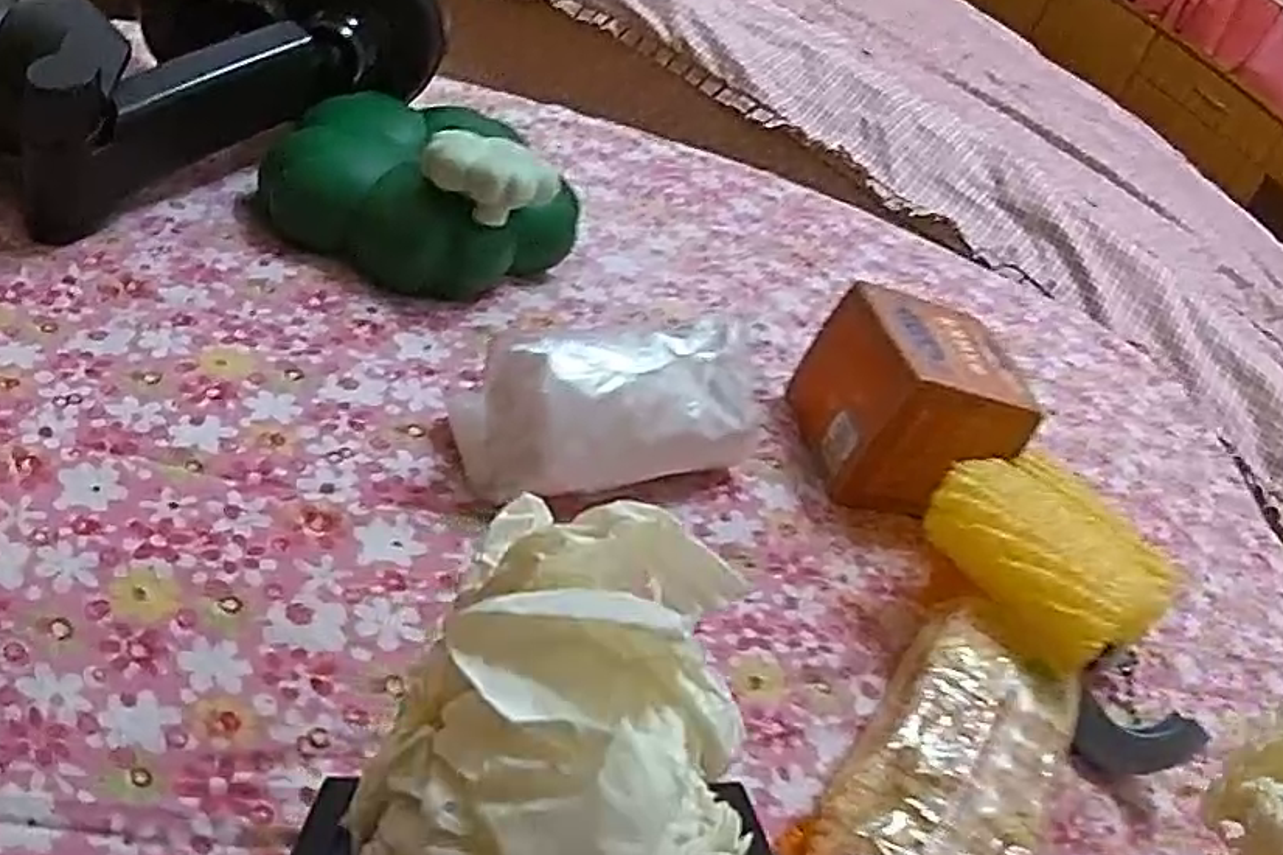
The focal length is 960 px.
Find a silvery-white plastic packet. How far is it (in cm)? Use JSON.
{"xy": [570, 412], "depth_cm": 19.2}
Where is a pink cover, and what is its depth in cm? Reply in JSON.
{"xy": [1131, 265], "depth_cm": 75.0}
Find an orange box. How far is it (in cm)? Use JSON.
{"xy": [907, 390], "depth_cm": 21.8}
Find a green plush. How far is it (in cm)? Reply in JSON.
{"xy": [337, 188], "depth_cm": 23.8}
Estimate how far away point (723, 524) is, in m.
0.222
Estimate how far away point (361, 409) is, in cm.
21.0
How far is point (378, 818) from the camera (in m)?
0.093
